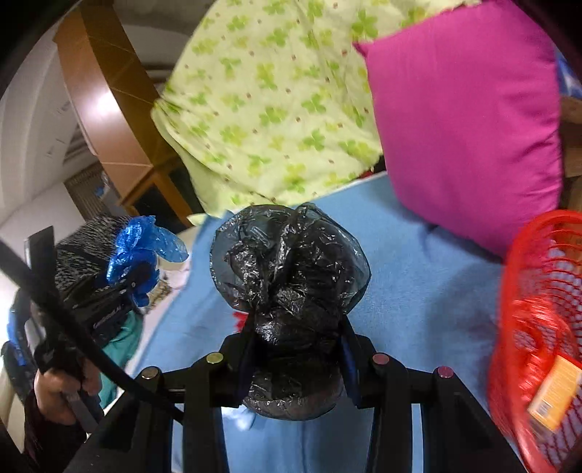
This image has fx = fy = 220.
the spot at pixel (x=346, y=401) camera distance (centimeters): 21.9
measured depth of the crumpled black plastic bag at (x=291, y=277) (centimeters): 9.9
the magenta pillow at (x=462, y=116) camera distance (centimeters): 16.1
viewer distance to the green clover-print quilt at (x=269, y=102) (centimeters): 79.2
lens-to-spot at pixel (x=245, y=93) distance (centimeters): 78.2
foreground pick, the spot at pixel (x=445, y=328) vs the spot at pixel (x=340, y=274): spot at pixel (x=340, y=274)
